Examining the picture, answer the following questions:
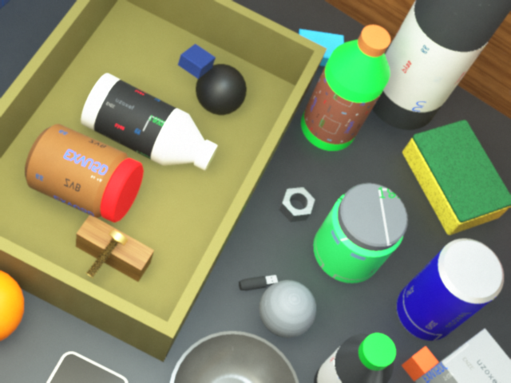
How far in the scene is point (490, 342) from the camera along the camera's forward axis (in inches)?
32.89

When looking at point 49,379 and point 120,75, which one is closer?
point 49,379

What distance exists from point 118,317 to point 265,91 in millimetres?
346

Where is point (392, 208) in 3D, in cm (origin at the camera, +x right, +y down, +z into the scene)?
(13.6, 1.7, 85.2)

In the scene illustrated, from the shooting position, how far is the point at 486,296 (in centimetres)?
79.9

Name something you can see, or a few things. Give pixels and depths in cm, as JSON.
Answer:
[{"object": "bottle", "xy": [359, 361], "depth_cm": 76.1}, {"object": "nut", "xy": [300, 197], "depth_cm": 93.9}]

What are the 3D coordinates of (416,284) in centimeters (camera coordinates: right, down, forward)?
(16.1, 9.3, 85.9)

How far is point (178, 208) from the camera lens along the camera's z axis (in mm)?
908

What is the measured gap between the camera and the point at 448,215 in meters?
0.95

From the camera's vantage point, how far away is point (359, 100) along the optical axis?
0.90m

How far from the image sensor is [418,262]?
0.94 m

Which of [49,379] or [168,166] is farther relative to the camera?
[168,166]

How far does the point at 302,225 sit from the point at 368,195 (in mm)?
106

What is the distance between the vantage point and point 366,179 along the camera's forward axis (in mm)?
978

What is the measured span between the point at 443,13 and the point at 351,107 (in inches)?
5.24

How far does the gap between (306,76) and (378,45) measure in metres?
0.11

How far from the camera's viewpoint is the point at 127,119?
0.88m

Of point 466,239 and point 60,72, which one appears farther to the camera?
point 60,72
